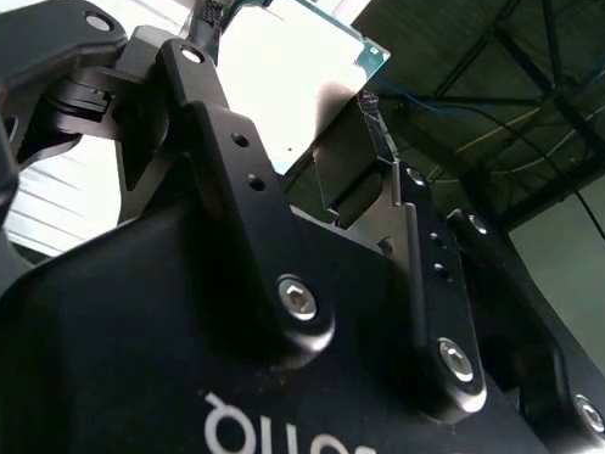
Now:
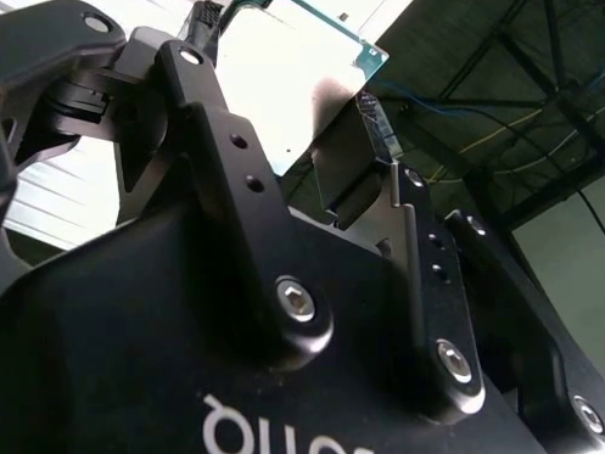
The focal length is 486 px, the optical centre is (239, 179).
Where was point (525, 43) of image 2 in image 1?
[522, 39]
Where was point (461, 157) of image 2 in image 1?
[458, 157]
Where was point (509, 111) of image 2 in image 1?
[506, 109]
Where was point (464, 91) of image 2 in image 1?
[460, 89]
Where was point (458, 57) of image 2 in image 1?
[453, 54]
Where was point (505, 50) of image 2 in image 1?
[502, 47]
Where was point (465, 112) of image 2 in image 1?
[461, 111]
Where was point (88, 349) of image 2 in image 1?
on the gripper
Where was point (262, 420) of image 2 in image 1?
on the gripper
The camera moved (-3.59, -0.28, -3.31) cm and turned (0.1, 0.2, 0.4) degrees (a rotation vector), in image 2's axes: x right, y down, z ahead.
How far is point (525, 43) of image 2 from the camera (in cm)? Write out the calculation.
Match in image 1: (522, 39)
Lens distortion: small
Corrected for the turn = (522, 39) rotated by (-0.1, -0.2, -0.4) degrees = (519, 38)
Parallax in x = 519 - 525 = -6 px, too small to triangulate
Depth by eye ~ 130.5 cm
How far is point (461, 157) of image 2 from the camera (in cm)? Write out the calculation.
Match in image 1: (458, 157)
Lens distortion: small
Corrected for the turn = (458, 157) rotated by (-0.1, -0.2, -0.4) degrees = (456, 156)
Parallax in x = 456 - 461 = -5 px, too small to triangulate
Depth by eye ~ 158.1 cm
